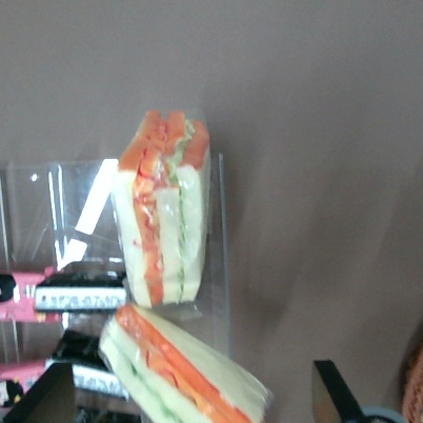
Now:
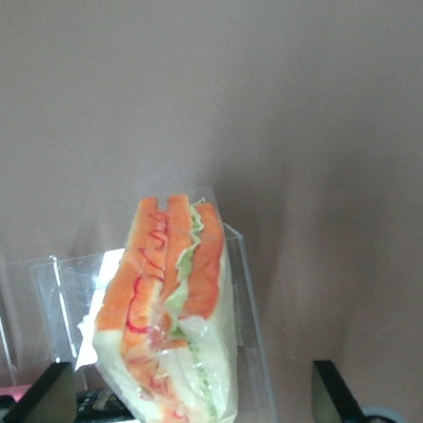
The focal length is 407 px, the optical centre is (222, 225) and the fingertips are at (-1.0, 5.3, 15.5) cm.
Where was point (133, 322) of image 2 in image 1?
[142, 171]
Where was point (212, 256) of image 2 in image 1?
[199, 147]
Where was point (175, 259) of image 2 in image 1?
[173, 144]
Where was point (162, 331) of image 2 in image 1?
[160, 178]
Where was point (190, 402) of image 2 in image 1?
[168, 256]
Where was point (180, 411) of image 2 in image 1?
[159, 265]
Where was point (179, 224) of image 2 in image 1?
[176, 127]
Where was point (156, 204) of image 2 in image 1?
[159, 115]
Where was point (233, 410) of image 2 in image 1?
[196, 277]
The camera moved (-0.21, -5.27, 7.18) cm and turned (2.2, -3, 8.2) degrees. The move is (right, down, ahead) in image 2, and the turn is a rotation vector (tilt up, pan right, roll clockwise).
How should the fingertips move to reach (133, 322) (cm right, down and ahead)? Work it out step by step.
In image 1: (142, 171)
Lens distortion: small
Without the rotation = (142, 171) rotated by (-2.2, 3, -8.2) degrees = (158, 197)
Disparity in y = 197 - 322 = -125 px
Pixels from centre = 197 - 225 = -28 px
Depth = (focal length * move down - pixels from centre * move ahead) / disparity = (407 * (-5.27) - (-28) * 7.18) / (-125) = (-2144.89 - (-201.04)) / (-125) = -1943.85 / (-125) = 15.6 cm
Right of the camera = (x - centre x) * depth / focal length = (133 - 222) * 15.6 / 407 = -3.4 cm
Down from the camera = (y - centre y) * depth / focal length = (322 - 225) * 15.6 / 407 = 3.7 cm
From the fingertips = (right, down, depth) - fingertips = (-3.4, 3.7, 15.6) - (-1.0, 5.3, 15.5) = (-2.4, -1.6, 0.1) cm
Would the fingertips close on that exact spot? maybe
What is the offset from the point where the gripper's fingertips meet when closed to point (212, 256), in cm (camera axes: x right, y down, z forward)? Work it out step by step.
In image 1: (199, 147)
Lens distortion: small
Without the rotation = (199, 147) rotated by (-2.2, 3, -8.2) degrees = (211, 166)
Disparity in y = 166 - 256 = -90 px
Pixels from centre = 166 - 225 = -59 px
Depth = (focal length * move down - pixels from centre * move ahead) / disparity = (407 * (-5.27) - (-59) * 7.18) / (-90) = (-2144.89 - (-423.62)) / (-90) = -1721.27 / (-90) = 19.1 cm
Right of the camera = (x - centre x) * depth / focal length = (212 - 222) * 19.1 / 407 = -0.5 cm
Down from the camera = (y - centre y) * depth / focal length = (256 - 225) * 19.1 / 407 = 1.5 cm
From the fingertips = (right, down, depth) - fingertips = (-0.5, 1.5, 19.1) - (-1.0, 5.3, 15.5) = (0.5, -3.8, 3.6) cm
Would the fingertips close on that exact spot? no
